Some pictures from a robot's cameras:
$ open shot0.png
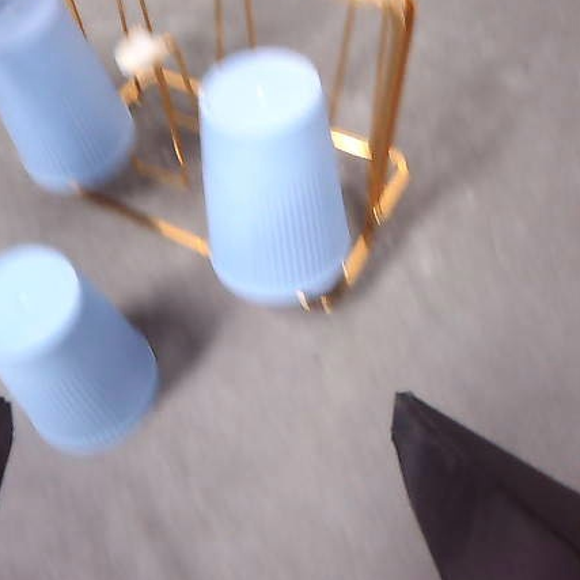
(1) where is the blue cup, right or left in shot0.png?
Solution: Left.
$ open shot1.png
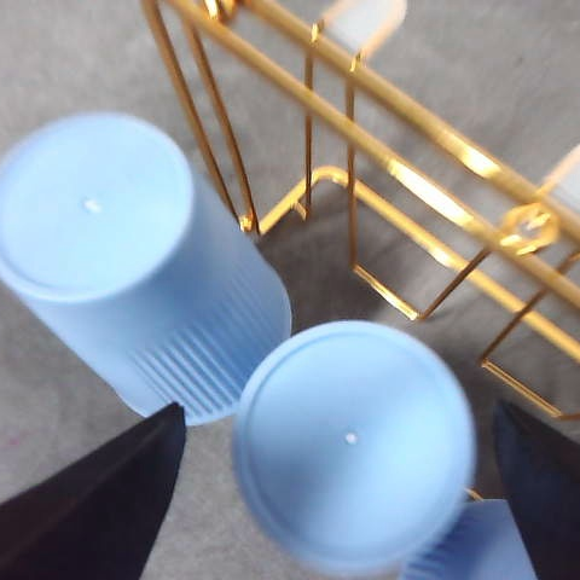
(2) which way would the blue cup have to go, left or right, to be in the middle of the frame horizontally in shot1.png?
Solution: Right.
